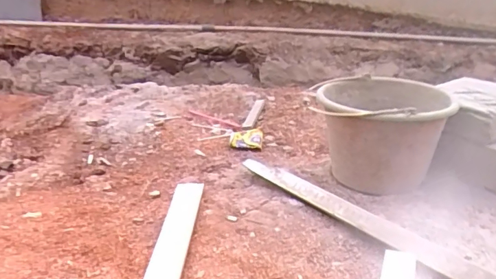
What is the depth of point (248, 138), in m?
1.292
